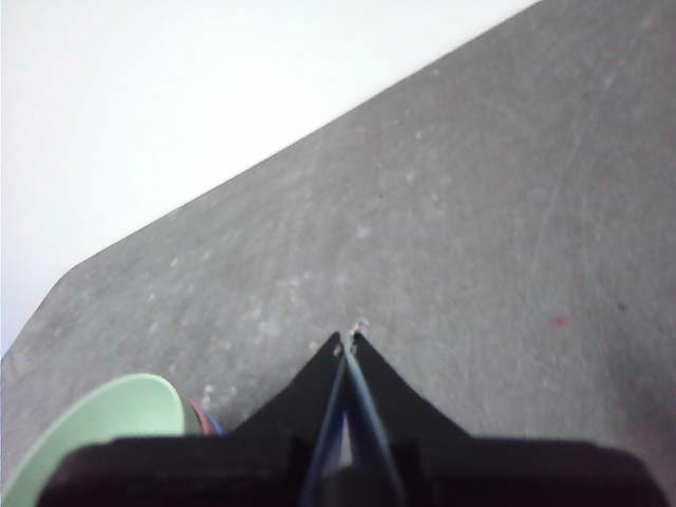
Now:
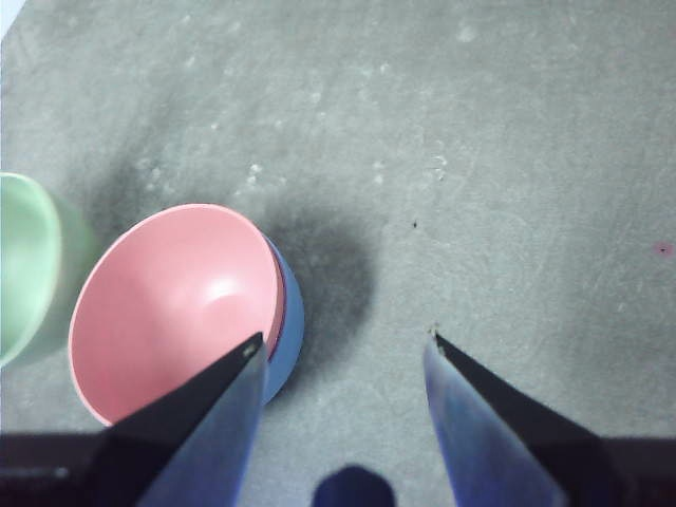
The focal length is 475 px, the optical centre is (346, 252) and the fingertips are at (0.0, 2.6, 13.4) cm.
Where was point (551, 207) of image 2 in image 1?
[459, 324]
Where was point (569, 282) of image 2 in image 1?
[494, 378]
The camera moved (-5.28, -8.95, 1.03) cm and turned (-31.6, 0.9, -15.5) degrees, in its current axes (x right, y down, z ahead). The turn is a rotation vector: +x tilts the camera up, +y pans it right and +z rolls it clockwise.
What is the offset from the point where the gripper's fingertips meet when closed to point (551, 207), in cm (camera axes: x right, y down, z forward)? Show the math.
Match in image 1: (459, 324)
Lens distortion: small
Corrected for the turn = (459, 324) rotated by (31.6, -0.9, 15.5) degrees = (470, 84)
Disparity in y = 84 - 207 = -123 px
Pixels from centre = 84 - 252 = -168 px
Depth = (focal length * move down - pixels from centre * move ahead) / disparity = (475 * (-8.95) - (-168) * 1.03) / (-123) = (-4251.25 - (-173.04)) / (-123) = -4078.21 / (-123) = 33.2 cm
Right of the camera = (x - centre x) * depth / focal length = (551 - 346) * 33.2 / 475 = 14.3 cm
Down from the camera = (y - centre y) * depth / focal length = (207 - 252) * 33.2 / 475 = -3.1 cm
From the fingertips = (right, down, depth) - fingertips = (14.3, -3.1, 33.2) - (0.0, 2.6, 13.4) = (14.3, -5.7, 19.8) cm
Would closing now pinch that exact spot? no
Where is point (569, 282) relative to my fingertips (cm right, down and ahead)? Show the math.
Match in image 1: (494, 378)
Lens distortion: small
Corrected for the turn = (494, 378) rotated by (31.6, -0.9, 15.5) degrees = (481, 147)
Disparity in y = 147 - 282 = -135 px
Pixels from centre = 147 - 252 = -105 px
Depth = (focal length * move down - pixels from centre * move ahead) / disparity = (475 * (-8.95) - (-105) * 1.03) / (-135) = (-4251.25 - (-108.15)) / (-135) = -4143.1 / (-135) = 30.7 cm
Right of the camera = (x - centre x) * depth / focal length = (569 - 346) * 30.7 / 475 = 14.4 cm
Down from the camera = (y - centre y) * depth / focal length = (282 - 252) * 30.7 / 475 = 1.9 cm
From the fingertips = (right, down, depth) - fingertips = (14.4, 1.9, 30.7) - (0.0, 2.6, 13.4) = (14.4, -0.7, 17.3) cm
Would closing now pinch that exact spot? no
